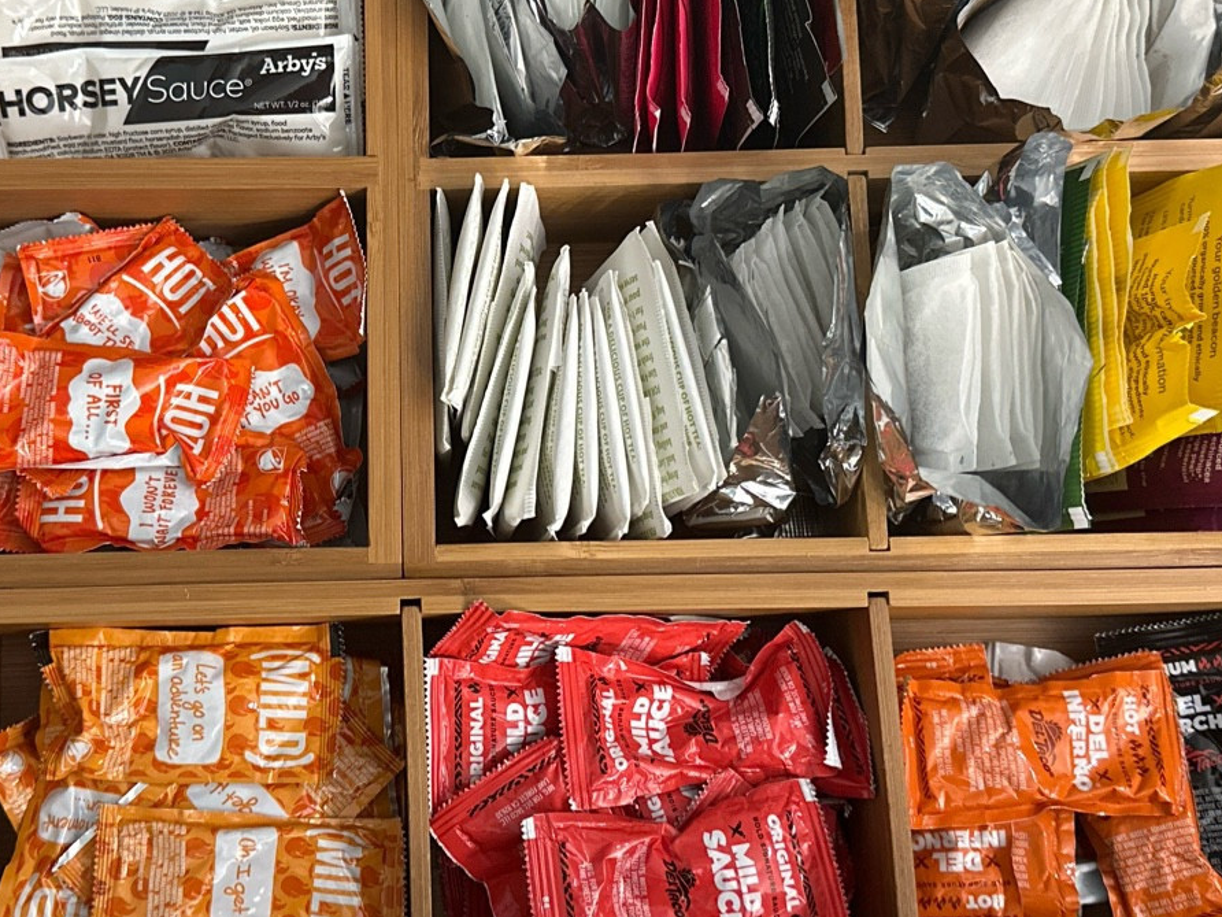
(1) Depth reading at the orange hot sauce packet @ column 248, row 902?
Solution: 45.7 cm
(2) Depth reading at the individually wrapped tea bag @ column 971, row 354?
Solution: 45.0 cm
(3) Depth reading at the point at column 1077, row 781?
Solution: 47.5 cm
(4) Depth reading at the point at column 618, row 488?
Solution: 45.4 cm
